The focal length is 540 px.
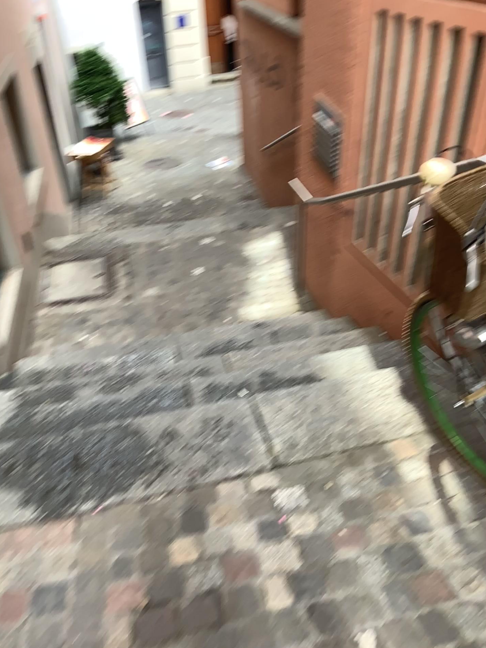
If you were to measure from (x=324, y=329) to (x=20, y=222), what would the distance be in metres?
2.56

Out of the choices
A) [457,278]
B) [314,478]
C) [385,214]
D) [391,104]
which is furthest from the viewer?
[385,214]

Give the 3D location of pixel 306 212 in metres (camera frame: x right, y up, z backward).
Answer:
(0.42, 0.73, -3.55)

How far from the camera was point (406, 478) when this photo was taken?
183 centimetres

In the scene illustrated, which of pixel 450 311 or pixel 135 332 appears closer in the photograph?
pixel 450 311

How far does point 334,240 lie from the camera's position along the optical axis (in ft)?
11.4

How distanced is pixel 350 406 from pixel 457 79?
1.32 metres

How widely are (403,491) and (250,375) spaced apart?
0.99 m

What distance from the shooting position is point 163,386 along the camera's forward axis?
2.59 metres

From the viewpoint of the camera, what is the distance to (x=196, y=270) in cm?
469

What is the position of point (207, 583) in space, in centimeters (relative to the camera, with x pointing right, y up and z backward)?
(-10, -73, -155)

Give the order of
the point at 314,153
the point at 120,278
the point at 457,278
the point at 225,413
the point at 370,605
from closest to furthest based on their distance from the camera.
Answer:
the point at 457,278 < the point at 370,605 < the point at 225,413 < the point at 314,153 < the point at 120,278

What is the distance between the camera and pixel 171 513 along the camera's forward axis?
1771 mm

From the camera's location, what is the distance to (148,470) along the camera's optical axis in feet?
6.35

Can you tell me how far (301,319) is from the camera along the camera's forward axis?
3698mm

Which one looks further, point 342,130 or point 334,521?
point 342,130

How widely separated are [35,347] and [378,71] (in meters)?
2.74

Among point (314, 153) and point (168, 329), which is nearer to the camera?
point (314, 153)

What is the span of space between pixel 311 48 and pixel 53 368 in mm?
2600

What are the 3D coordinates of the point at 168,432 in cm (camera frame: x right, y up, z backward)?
(-29, -41, -209)

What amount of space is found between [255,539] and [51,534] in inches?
25.6

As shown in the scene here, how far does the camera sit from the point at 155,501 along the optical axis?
182 cm

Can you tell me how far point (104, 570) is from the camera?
1608mm
